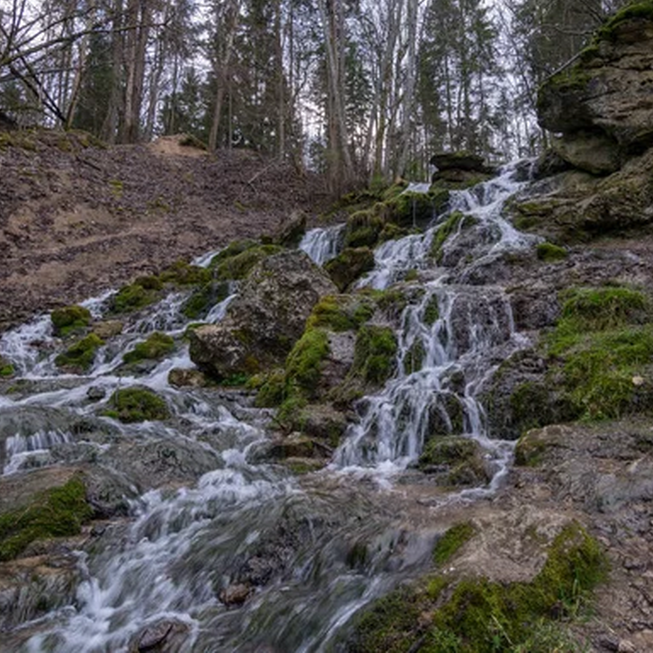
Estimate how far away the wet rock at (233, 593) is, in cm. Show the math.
Opposite edges: (219, 594), (251, 594)
Real span ≈ 17.9 cm
Apparent span = 251 - 219 = 32 px
Focal length ≈ 570 px
Depth = focal length × real span / apparent span = 570 × 17.9 / 32 = 318.8 cm
